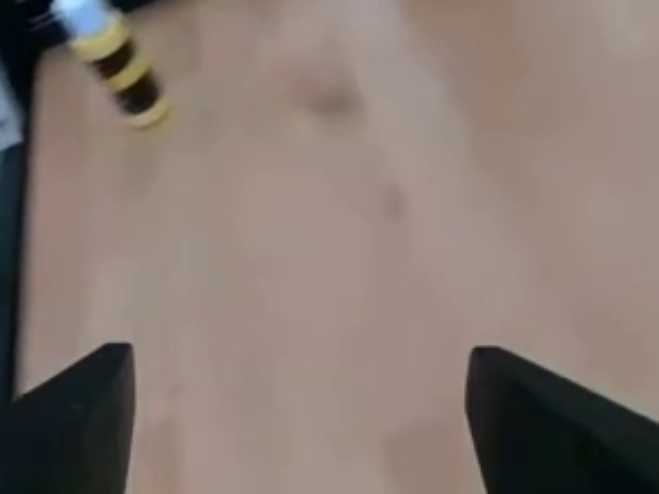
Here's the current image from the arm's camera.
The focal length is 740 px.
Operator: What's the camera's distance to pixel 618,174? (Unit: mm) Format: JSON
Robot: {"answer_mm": 376}
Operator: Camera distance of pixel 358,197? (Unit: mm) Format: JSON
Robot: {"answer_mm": 414}
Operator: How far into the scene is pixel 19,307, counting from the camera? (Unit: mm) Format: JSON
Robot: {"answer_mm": 442}
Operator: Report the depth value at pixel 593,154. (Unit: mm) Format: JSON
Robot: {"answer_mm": 387}
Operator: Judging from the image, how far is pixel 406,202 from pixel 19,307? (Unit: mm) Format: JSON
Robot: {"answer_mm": 243}
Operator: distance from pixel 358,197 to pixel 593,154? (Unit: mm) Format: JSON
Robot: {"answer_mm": 120}
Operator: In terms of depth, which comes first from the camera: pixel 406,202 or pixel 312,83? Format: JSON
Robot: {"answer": "pixel 406,202"}
